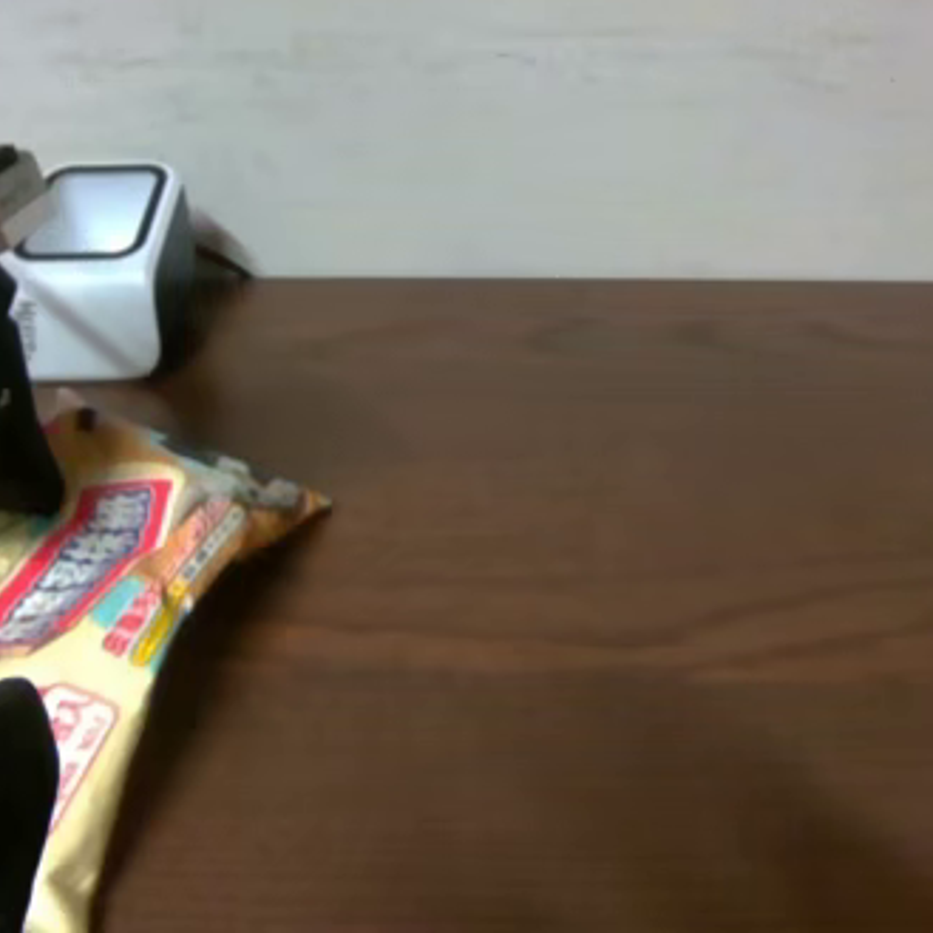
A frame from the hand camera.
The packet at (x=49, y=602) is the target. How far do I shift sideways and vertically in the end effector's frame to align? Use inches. The gripper should go 5.8 inches left and 4.1 inches down.
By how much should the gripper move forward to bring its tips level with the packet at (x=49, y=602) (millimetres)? About 169 millimetres, forward only.
